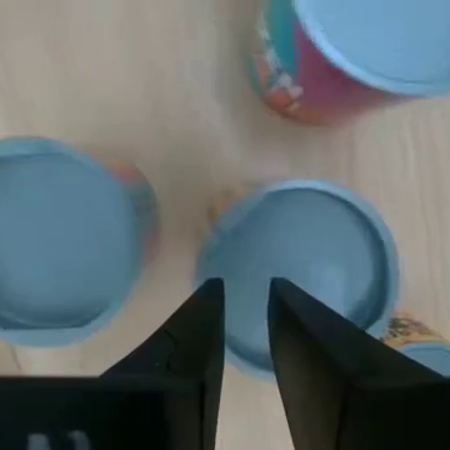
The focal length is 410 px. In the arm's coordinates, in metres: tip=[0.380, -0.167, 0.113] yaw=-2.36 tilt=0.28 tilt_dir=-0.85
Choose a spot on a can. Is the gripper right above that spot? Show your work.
Can: at (41, 241)
Spot straight below the gripper: (239, 276)
Error right in the image ≈ -0.067 m
Error up in the image ≈ 0.012 m
Image right, in the arm's axes = (cos(yaw), sin(yaw)) = (cos(-2.36), sin(-2.36)) = (-0.710, -0.704)
Image up, in the arm's axes = (-sin(yaw), cos(yaw)) = (0.704, -0.710)
Move = error right * image right + error up * image up = -0.067 * (-0.710, -0.704) + 0.012 * (0.704, -0.710) = (0.056, 0.039) m
New position = tip + move = (0.380, -0.167) + (0.056, 0.039) = (0.436, -0.128) m
Length of the move = sqrt(0.056^2 + 0.039^2) = 0.068 m
Lined up (within 0.02 m)? 0.068 >= 0.02, so no
